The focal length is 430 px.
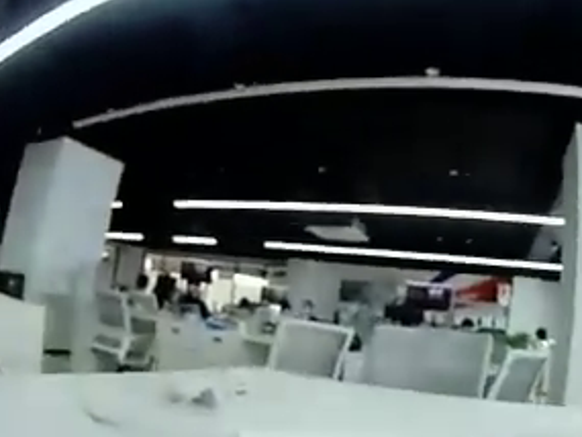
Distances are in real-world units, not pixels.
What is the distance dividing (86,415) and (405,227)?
175.48 inches

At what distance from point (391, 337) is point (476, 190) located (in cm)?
329.5

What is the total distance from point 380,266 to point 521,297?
1.613 meters

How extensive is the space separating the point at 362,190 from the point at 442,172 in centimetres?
95.8

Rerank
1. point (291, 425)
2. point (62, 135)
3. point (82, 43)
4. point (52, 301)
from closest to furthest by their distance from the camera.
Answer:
point (291, 425), point (82, 43), point (52, 301), point (62, 135)

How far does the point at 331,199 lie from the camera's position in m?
4.837

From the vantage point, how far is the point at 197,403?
711 mm

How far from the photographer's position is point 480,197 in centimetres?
426.8

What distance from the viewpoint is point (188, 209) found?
211.54 inches

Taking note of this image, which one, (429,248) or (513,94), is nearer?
(513,94)

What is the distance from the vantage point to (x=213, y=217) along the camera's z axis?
5331 millimetres

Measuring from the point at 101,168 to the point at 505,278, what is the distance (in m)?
4.867

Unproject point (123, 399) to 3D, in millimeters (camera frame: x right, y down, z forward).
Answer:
(-298, 291, 653)

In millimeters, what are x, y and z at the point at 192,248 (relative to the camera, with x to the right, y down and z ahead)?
(-1210, 338, 5219)

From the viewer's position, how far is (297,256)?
5022 millimetres

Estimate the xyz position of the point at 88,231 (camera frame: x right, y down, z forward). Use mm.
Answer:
(-2375, 89, 4662)

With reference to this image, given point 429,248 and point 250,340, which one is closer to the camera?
point 250,340

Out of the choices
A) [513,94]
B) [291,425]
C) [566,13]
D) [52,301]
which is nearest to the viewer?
[291,425]

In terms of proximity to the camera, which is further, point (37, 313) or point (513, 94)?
point (513, 94)

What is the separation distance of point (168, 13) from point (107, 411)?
9.610 ft

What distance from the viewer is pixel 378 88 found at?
322.8 cm

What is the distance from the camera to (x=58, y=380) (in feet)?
2.201

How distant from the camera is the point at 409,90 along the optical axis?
3.153 m
